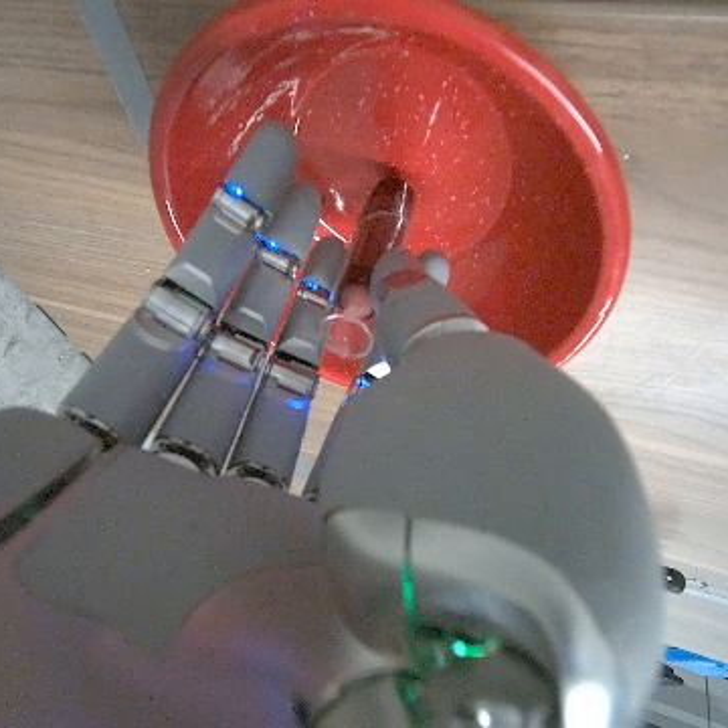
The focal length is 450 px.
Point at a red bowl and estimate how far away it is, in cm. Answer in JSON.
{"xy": [508, 140], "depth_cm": 16.2}
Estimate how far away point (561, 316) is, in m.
0.161
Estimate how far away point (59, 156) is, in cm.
24.6
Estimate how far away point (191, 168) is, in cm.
16.6
